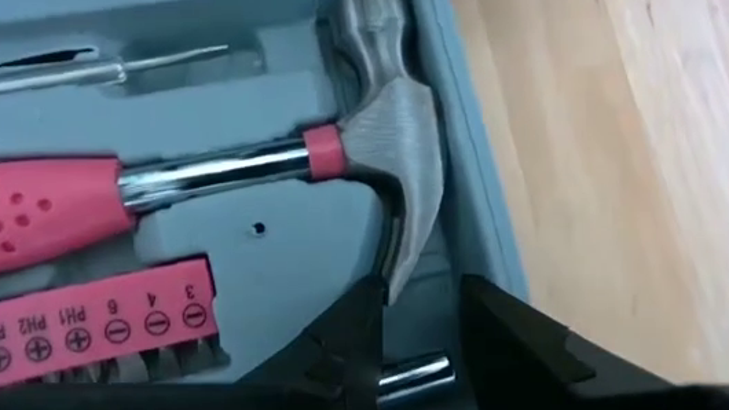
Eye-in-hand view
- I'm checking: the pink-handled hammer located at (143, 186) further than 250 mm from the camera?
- no
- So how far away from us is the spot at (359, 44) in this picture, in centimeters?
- Depth: 11.6 cm.
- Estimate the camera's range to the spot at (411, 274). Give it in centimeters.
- Close to 10.9 cm.
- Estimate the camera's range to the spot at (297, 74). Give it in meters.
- Estimated at 0.115 m.
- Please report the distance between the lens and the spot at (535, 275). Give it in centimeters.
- Estimated at 12.4 cm.
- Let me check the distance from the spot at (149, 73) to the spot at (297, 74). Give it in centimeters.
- Looks like 3.9 cm.
